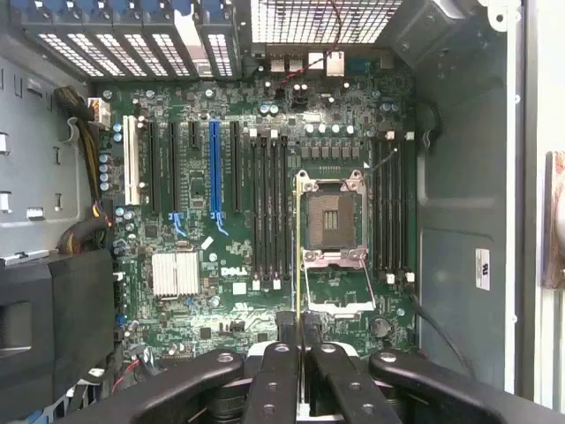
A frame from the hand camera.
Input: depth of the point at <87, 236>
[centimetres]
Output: 28.7 cm.
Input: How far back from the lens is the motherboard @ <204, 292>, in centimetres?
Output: 35.6 cm.
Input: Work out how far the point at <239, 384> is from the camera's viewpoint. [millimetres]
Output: 95 mm.
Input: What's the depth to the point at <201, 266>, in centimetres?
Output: 35.5 cm.
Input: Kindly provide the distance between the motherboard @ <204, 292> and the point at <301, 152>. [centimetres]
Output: 17.4 cm.
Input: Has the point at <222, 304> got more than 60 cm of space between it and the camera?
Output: No.
